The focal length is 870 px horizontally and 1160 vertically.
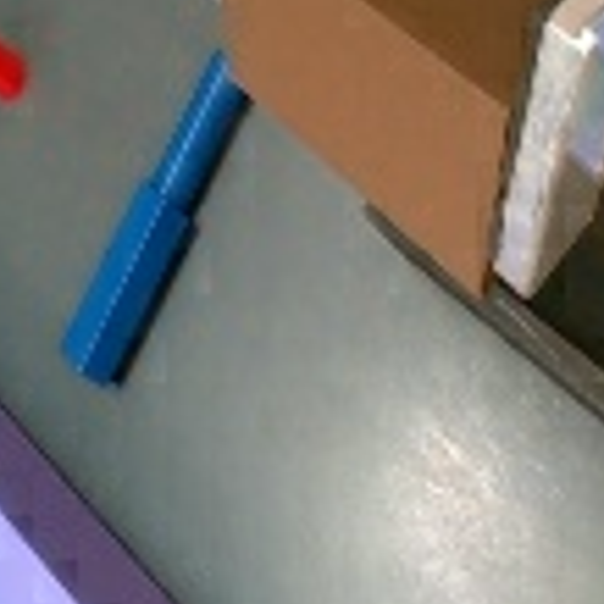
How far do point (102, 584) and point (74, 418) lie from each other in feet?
0.21

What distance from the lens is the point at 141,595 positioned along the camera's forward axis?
28.9 cm

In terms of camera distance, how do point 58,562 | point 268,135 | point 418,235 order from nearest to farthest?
point 418,235
point 58,562
point 268,135

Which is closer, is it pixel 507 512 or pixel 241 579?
pixel 507 512

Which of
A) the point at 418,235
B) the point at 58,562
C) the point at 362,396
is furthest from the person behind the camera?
the point at 362,396

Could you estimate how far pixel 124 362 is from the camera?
0.33 metres

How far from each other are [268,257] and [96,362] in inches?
2.62

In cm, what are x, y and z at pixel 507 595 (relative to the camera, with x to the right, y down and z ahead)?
(6.4, 6.8, 27.0)

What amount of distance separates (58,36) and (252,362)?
13.6 centimetres

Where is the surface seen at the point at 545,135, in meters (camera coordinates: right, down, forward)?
(0.033, -0.017, 0.116)

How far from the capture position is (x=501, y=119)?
12.4 cm

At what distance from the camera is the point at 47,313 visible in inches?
13.40

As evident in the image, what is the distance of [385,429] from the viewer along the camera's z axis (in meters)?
0.29

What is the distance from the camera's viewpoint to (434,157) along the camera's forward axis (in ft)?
0.45

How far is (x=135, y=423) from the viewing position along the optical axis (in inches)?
12.65

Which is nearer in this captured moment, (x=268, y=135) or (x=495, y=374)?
(x=495, y=374)

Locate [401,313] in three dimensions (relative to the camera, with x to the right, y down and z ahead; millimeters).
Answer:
(34, 3, 292)

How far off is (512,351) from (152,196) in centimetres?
13.0

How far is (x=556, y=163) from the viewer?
0.12 metres

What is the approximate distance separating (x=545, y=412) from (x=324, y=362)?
75 mm

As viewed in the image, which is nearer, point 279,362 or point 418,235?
point 418,235

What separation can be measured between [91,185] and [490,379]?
16.4cm

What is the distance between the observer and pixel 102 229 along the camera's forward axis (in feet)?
1.10
